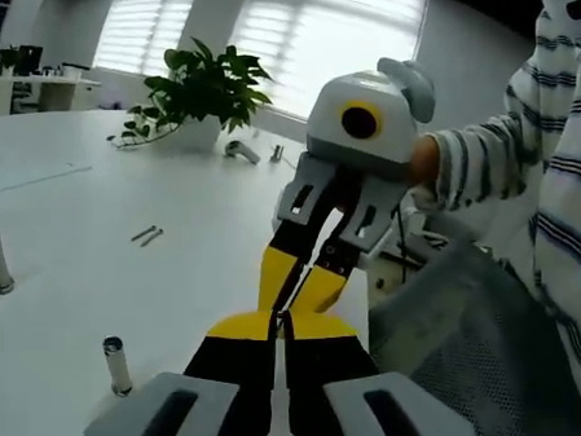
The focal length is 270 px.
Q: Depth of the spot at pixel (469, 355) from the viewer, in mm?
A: 202mm
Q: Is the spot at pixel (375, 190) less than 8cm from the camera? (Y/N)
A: N
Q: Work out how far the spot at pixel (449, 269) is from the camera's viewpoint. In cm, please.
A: 29.0cm
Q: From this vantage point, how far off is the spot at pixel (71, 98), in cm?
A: 209.5cm
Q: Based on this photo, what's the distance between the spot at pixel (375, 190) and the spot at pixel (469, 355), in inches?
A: 7.7in
